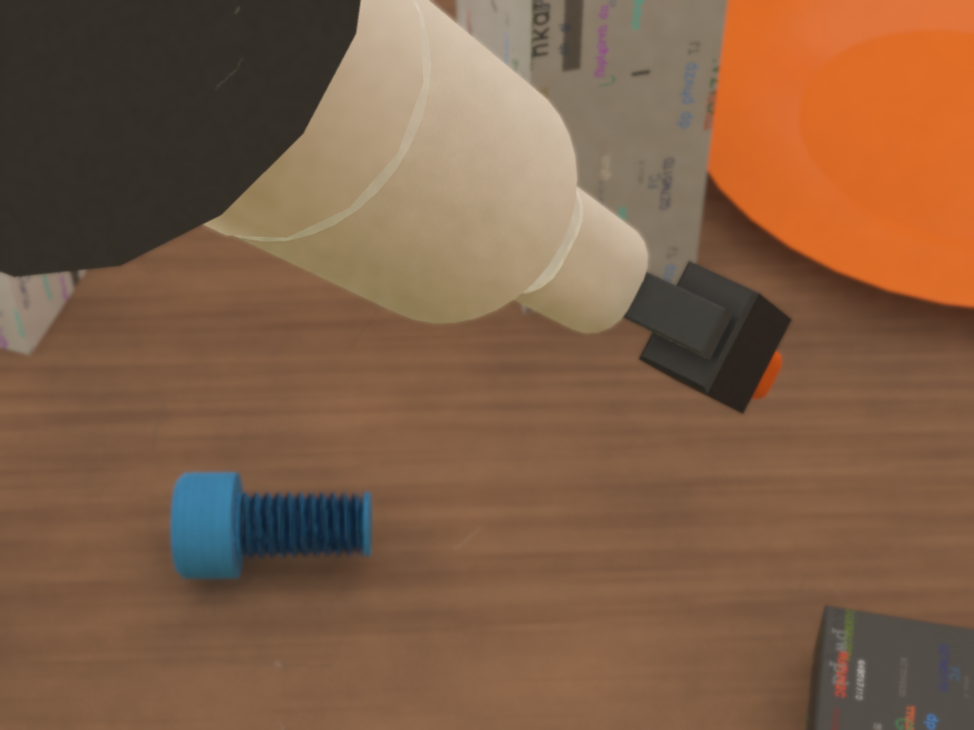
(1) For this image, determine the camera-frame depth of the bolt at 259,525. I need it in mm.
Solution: 516
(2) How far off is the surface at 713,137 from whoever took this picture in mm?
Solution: 640
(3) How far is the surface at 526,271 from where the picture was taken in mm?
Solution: 322
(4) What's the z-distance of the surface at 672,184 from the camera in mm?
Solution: 573
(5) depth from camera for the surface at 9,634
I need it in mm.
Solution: 516
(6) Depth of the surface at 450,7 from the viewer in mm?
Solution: 716
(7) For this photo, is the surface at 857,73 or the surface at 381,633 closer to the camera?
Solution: surface at 381,633
